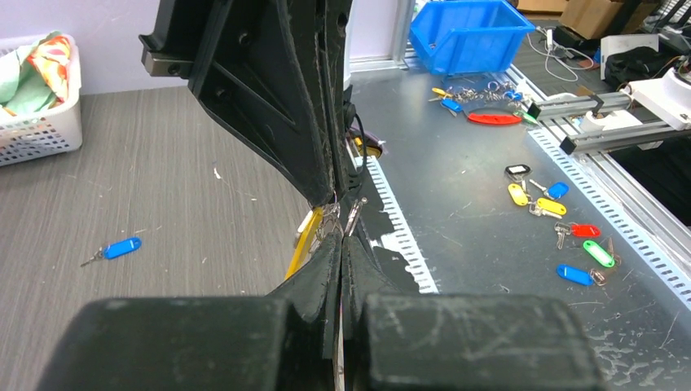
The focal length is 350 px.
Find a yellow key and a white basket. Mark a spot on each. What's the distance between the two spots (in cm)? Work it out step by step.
Yellow key: pixel (545, 204), depth ≈ 59.0 cm
White basket: pixel (41, 133), depth ≈ 54.8 cm
Gap in the image plane ≈ 82.3 cm
Depth gap = 59.0 - 54.8 = 4.2 cm
Distance = sqrt(gap in the image plane^2 + depth gap^2) = sqrt(82.3^2 + 4.2^2) = 82.4 cm
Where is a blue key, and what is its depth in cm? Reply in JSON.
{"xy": [123, 248], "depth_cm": 49.5}
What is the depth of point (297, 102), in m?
0.151
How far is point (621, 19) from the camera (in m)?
2.615
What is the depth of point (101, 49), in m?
0.689
